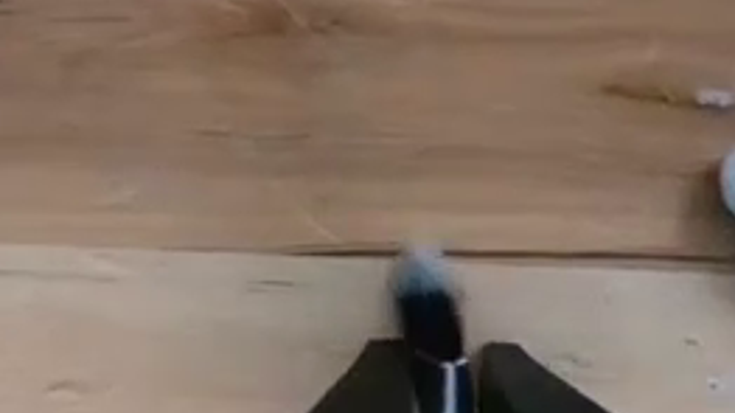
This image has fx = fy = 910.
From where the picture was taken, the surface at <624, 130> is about 7.1 centimeters away.
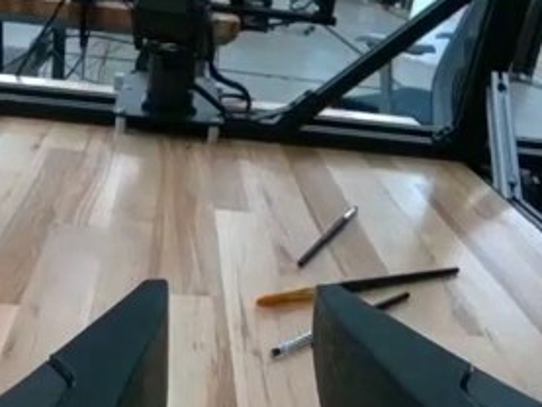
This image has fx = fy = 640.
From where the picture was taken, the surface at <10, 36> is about 203.4 centimeters away.
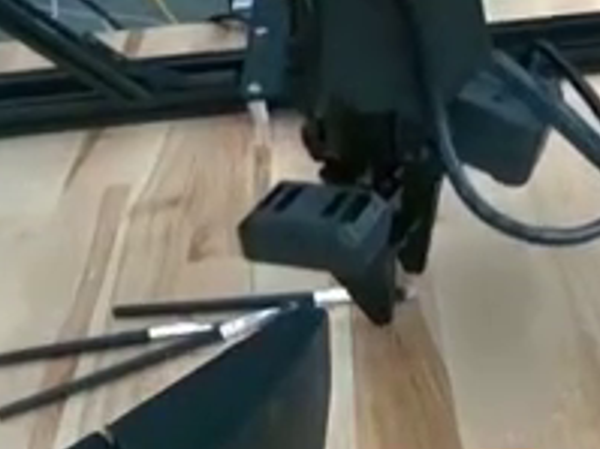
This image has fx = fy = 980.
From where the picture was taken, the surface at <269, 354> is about 9.3 centimeters away.
